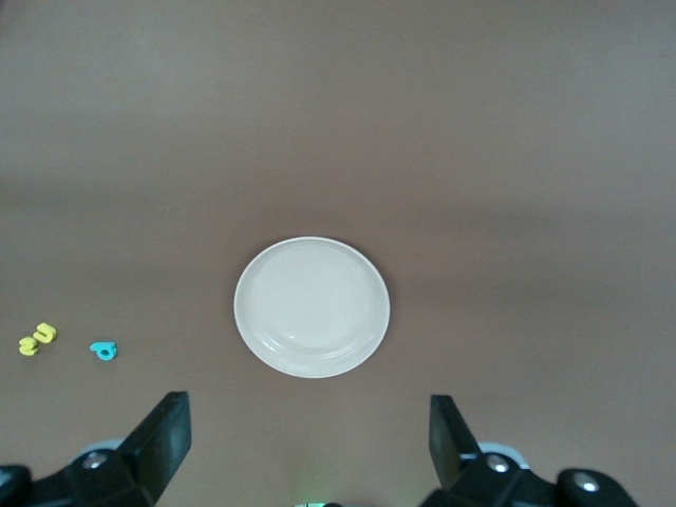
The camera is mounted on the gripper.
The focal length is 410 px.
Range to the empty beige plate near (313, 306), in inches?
21.3
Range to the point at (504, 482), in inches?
3.9
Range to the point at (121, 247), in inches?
20.9
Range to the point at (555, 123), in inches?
18.3
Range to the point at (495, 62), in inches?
17.6
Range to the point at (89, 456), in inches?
4.2
